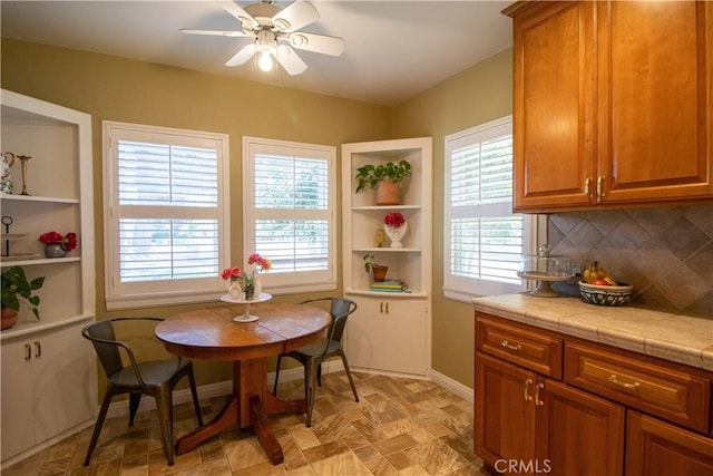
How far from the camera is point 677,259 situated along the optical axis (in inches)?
67.7

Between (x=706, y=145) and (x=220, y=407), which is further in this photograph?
(x=220, y=407)

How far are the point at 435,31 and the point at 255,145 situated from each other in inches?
66.6

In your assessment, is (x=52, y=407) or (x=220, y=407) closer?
(x=52, y=407)

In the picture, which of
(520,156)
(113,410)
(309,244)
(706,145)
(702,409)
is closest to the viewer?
(702,409)

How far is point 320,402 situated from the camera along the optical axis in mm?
2838

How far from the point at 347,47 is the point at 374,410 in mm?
2666

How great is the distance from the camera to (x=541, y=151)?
1.97 metres

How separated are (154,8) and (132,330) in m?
2.18

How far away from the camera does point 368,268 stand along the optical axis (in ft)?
11.8

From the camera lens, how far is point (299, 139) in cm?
334

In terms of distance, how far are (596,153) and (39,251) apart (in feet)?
11.1

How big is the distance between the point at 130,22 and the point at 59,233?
1.47 meters

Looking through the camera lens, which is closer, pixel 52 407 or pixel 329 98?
pixel 52 407

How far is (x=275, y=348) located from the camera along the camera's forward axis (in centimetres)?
201

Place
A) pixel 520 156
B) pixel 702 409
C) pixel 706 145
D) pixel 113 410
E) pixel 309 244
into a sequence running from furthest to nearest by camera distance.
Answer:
pixel 309 244 > pixel 113 410 > pixel 520 156 > pixel 706 145 > pixel 702 409

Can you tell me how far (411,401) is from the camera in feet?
9.36

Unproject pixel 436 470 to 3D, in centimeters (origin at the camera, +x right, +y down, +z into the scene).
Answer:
(45, 132, 203)

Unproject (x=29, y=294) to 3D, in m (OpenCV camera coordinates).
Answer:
(-2.01, 0.35, 2.21)

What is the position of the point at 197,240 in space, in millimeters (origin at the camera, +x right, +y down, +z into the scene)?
(-1291, 18, 2924)

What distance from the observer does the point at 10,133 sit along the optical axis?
2.31 meters

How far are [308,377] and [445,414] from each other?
106 centimetres

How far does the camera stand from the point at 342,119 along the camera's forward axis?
355cm
